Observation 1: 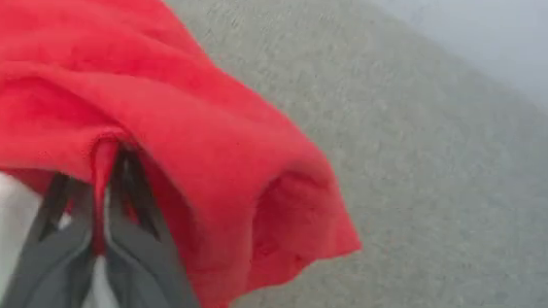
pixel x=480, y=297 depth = 284 mm.
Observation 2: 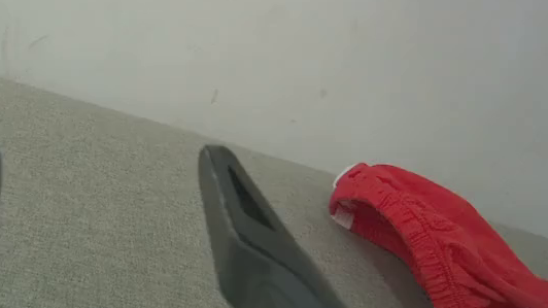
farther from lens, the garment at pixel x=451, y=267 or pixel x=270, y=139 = Pixel x=270, y=139.
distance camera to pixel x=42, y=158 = 325 mm.
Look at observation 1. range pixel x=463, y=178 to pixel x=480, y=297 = 66 mm.
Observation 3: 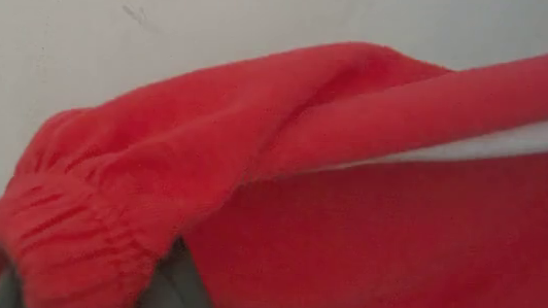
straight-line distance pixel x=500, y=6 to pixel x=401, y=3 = 92 mm.
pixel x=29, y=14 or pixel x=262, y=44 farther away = Pixel x=262, y=44.
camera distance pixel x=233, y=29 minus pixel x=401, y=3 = -53 mm.
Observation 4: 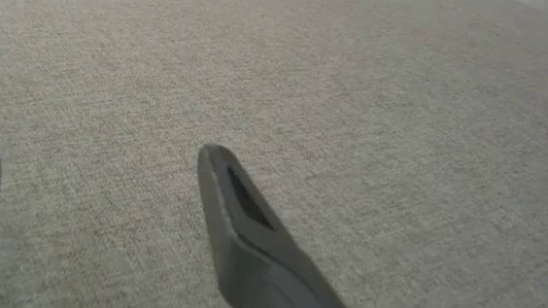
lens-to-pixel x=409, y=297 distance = 158 mm.
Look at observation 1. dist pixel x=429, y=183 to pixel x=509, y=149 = 76 mm.
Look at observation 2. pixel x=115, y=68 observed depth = 580 mm.
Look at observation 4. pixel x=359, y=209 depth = 180 mm.
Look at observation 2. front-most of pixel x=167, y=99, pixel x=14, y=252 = Pixel x=14, y=252.
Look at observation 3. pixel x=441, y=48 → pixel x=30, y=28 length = 318 mm.
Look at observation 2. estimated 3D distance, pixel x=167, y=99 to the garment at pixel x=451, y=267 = 380 mm.
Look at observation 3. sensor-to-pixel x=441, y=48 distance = 445 mm.
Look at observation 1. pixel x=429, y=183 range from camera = 307 mm.
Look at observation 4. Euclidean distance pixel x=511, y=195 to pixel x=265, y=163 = 93 mm.
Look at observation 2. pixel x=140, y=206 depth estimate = 331 mm.
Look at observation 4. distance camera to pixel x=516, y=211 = 210 mm.
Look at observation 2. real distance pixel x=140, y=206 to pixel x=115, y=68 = 301 mm.
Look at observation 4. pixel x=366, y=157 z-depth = 207 mm.
